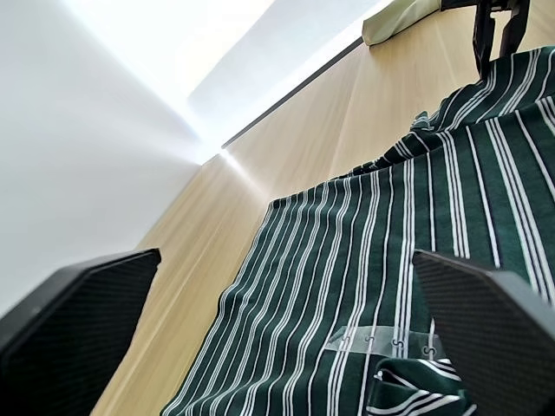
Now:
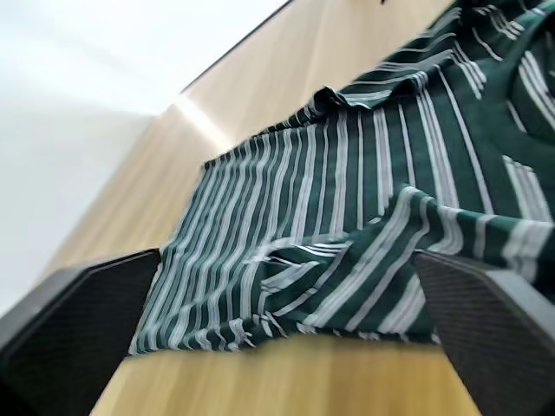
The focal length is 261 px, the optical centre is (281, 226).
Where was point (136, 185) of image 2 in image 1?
[179, 229]
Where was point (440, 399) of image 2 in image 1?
out of view
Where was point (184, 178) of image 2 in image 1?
[221, 229]
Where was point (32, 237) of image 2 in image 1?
hidden
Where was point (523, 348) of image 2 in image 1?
on the gripper
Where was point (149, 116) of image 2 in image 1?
[196, 164]
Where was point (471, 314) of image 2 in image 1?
on the gripper
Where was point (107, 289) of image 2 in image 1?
on the gripper
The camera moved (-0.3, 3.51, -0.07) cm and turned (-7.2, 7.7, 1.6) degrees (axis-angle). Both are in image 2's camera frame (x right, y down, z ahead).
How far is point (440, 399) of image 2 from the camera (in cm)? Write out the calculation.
Match in image 1: out of view, so can't triangulate
Estimated depth ≈ 11.9 cm
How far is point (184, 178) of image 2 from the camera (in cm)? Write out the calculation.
Match in image 1: (221, 229)
Lens distortion: small
Without the rotation = (221, 229) rotated by (7.2, -7.7, -1.6) degrees = (182, 198)
Disparity in y = 198 − 178 = 20 px
Pixels from centre = 198 − 226 = -28 px
Depth = (focal length × move down − pixels from centre × move ahead) ÷ disparity = (261 × 3.51 − (-28) × (-0.07)) ÷ 20 = (916.11 − 1.96) ÷ 20 = 914.15 ÷ 20 = 45.7 cm
